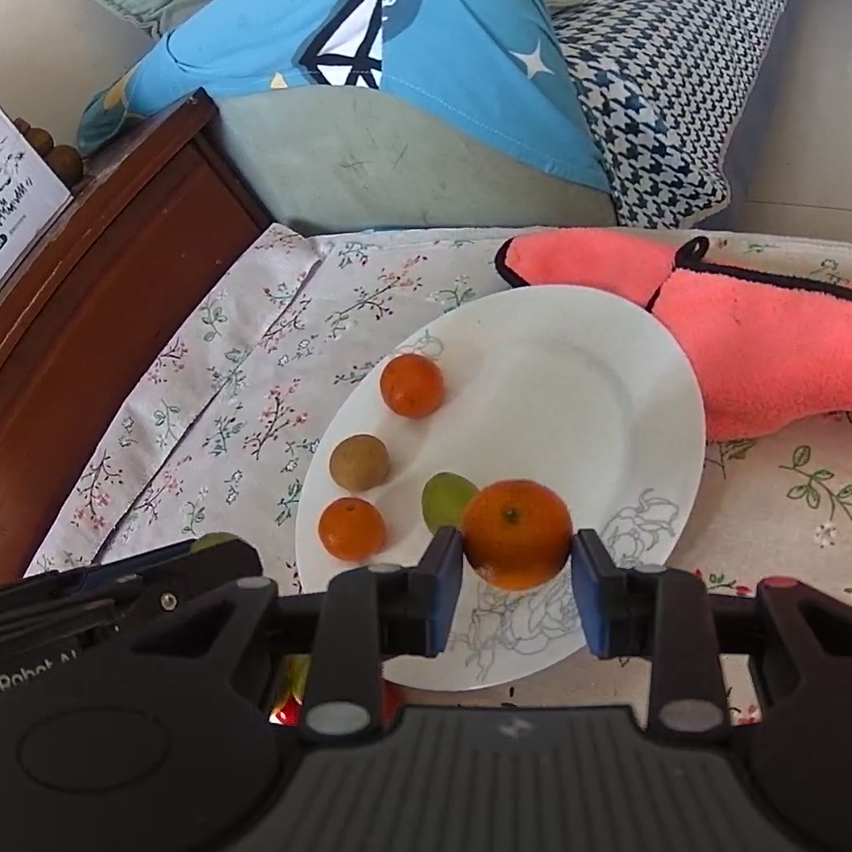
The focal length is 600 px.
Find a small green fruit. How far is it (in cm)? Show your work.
Pixel: (446, 496)
Endpoints: (428, 529), (458, 475)
Span in the image = sqrt((458 - 428)**2 + (529 - 475)**2) = 62 px
Physical span ~ 2.6 cm
Depth = focal length * physical span / span in the image = 600 * 2.6 / 62 = 25.2 cm
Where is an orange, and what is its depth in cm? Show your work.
Pixel: (516, 533)
Endpoints: (500, 480), (536, 586)
Span in the image = sqrt((536 - 500)**2 + (586 - 480)**2) = 112 px
Physical span ~ 2.7 cm
Depth = focal length * physical span / span in the image = 600 * 2.7 / 112 = 14.5 cm
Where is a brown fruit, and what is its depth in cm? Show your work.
Pixel: (359, 462)
Endpoints: (348, 437), (370, 488)
Span in the image = sqrt((370 - 348)**2 + (488 - 437)**2) = 56 px
Physical span ~ 2.8 cm
Depth = focal length * physical span / span in the image = 600 * 2.8 / 56 = 30.0 cm
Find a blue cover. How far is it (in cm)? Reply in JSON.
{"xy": [393, 45], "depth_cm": 30.9}
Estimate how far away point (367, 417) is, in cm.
32.3
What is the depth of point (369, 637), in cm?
7.4
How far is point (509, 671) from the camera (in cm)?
20.1
